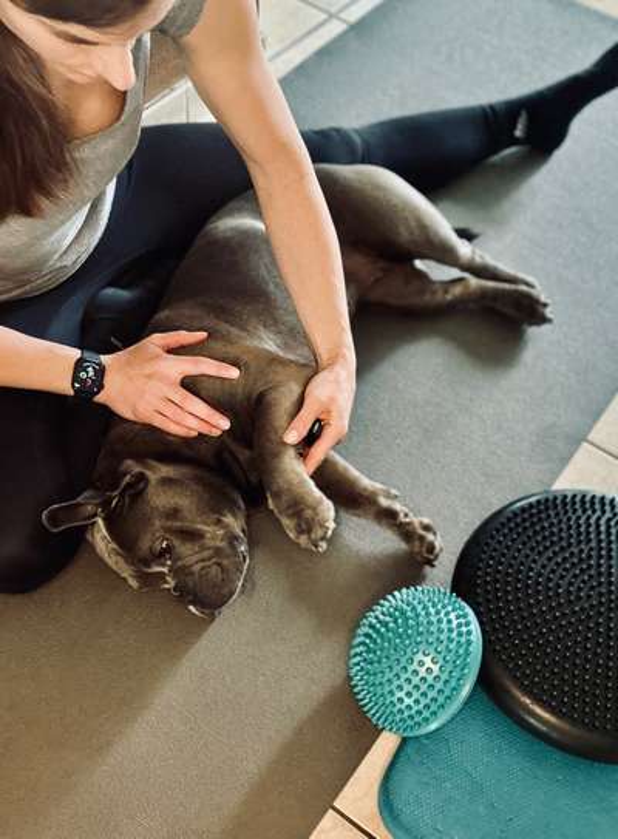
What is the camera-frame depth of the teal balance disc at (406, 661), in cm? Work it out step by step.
Edge pixels: (415, 586), (415, 737)
True span across the line of sight ≈ 22.2 cm
Span in pixels = 737 - 586 = 151 px
Focal length ≈ 880 px
Distance = focal length · true span / span in pixels = 880 · 22.2 / 151 = 129.4 cm
